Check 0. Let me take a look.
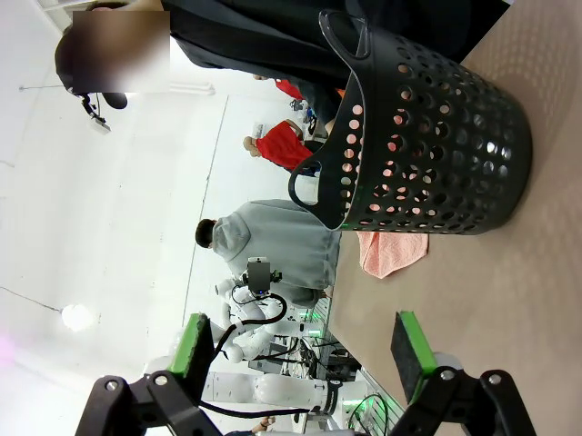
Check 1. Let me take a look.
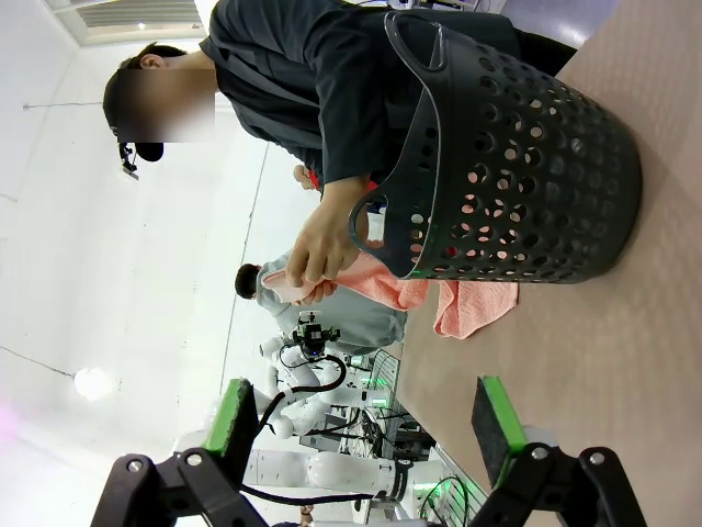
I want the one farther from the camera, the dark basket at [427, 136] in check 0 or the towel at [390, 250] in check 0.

The towel.

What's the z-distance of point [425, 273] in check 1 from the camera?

33.1 cm.

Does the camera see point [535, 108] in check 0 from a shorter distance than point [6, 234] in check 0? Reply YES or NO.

YES.

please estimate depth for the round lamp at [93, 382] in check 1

311.9 cm.

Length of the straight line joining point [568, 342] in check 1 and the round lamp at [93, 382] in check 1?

396.4 cm.

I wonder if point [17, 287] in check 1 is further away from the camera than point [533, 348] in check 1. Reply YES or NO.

YES.

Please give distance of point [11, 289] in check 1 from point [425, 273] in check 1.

535.1 cm.

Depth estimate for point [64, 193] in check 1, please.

407.2 cm.

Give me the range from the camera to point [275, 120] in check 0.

481.4 cm.

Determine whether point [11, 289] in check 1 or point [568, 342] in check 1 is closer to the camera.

Point [568, 342] in check 1.

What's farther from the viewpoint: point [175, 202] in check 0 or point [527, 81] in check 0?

Point [175, 202] in check 0.

